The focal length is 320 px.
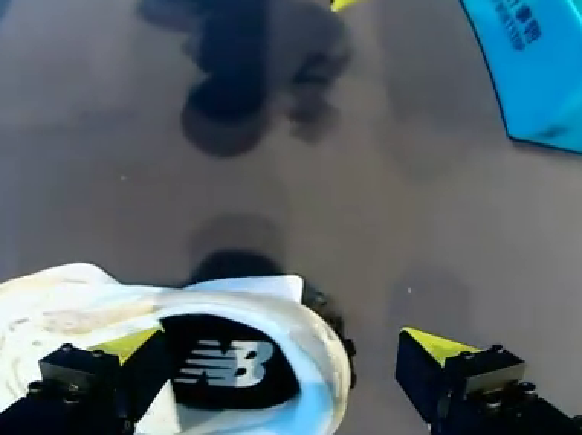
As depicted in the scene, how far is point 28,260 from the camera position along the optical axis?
0.643 ft

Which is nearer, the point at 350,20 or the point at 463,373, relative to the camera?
the point at 463,373

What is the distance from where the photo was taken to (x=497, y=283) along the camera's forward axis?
0.250 metres

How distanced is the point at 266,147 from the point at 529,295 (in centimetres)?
29.3

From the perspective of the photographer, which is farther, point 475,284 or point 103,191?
point 475,284

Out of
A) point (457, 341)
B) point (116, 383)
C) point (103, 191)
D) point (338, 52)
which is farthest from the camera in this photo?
point (338, 52)

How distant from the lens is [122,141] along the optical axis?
222 mm

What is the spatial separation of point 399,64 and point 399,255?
0.580ft

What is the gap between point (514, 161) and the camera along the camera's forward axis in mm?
274

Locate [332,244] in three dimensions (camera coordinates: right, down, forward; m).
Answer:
(0.030, 0.020, 0.234)

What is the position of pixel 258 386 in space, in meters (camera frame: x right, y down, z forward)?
(-0.018, 0.096, 0.163)

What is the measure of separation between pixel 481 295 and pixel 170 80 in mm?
326

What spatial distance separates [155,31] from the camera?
0.239 m

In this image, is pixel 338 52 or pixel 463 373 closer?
pixel 463 373

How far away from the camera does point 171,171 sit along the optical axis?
0.224m

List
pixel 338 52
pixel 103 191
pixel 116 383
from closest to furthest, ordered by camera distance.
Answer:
1. pixel 116 383
2. pixel 103 191
3. pixel 338 52

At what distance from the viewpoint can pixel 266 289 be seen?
20.3 centimetres

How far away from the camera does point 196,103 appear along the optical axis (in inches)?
9.22

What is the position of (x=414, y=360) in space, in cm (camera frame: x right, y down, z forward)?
(4.0, 4.7, 9.2)

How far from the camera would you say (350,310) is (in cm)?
22.8

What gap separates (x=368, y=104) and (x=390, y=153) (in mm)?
46

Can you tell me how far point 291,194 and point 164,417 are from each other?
0.556ft

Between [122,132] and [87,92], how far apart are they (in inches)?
2.33
